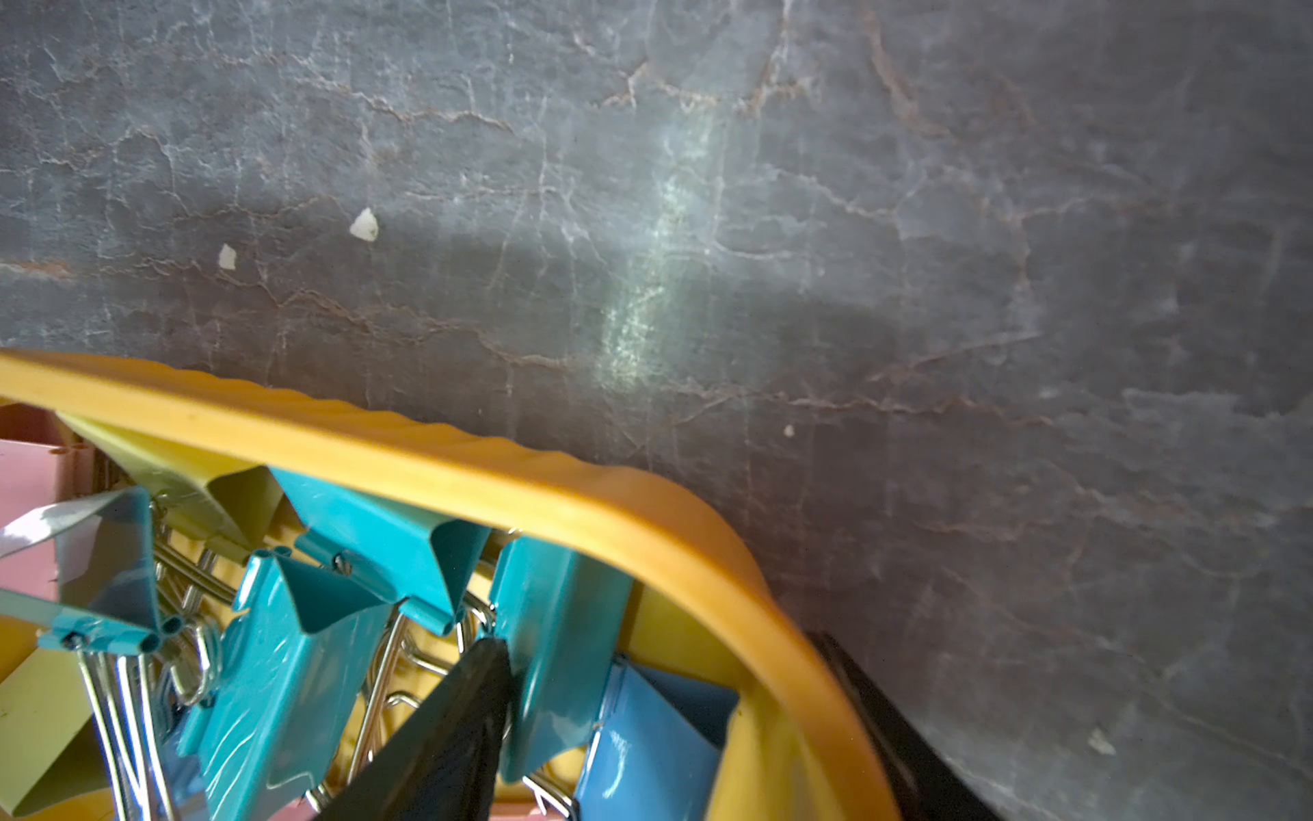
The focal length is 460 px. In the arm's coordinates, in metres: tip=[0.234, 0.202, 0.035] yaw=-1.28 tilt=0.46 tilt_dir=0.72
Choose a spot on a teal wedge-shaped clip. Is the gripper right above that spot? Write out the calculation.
Teal wedge-shaped clip: at (262, 737)
Spot straight below the gripper: (672, 605)
Offset right in the image ≈ -0.084 m
Offset up in the image ≈ -0.018 m
Image right, in the arm's axes = (cos(yaw), sin(yaw)) = (cos(-1.28), sin(-1.28)) = (0.287, -0.958)
Image up, in the arm's axes = (-sin(yaw), cos(yaw)) = (0.958, 0.287)
Move = offset right * image right + offset up * image up = -0.084 * (0.287, -0.958) + (-0.018) * (0.958, 0.287) = (-0.041, 0.075) m
Goal = tip + move = (0.234, 0.202) + (-0.041, 0.075) = (0.193, 0.277) m
Length of the move = sqrt((-0.041)^2 + 0.075^2) = 0.085 m
Lined up (within 0.02 m)? 0.085 >= 0.02, so no
